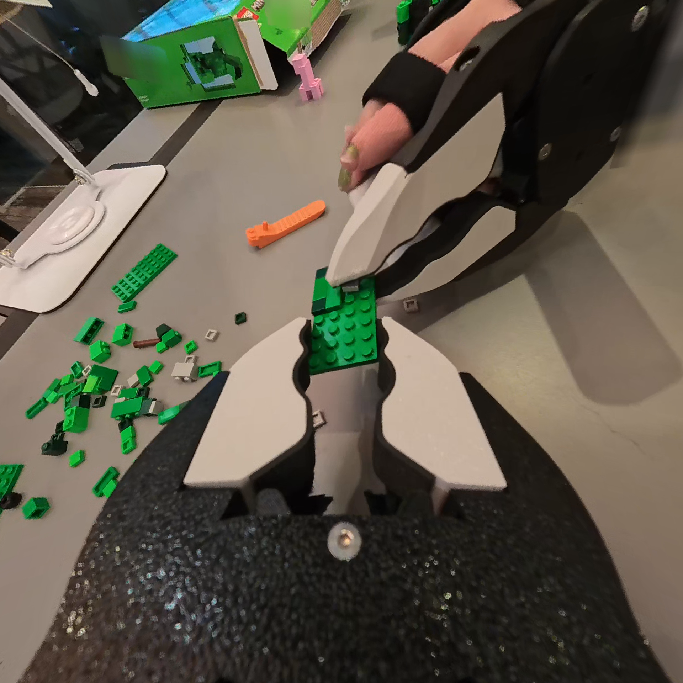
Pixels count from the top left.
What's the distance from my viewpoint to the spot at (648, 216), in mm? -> 169 mm
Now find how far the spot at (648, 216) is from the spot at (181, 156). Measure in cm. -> 47.3 cm
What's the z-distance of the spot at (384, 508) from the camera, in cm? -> 13.7 cm
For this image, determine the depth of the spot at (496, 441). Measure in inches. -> 2.8 in
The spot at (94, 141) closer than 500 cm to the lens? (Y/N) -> Y
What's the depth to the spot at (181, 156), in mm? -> 375 mm
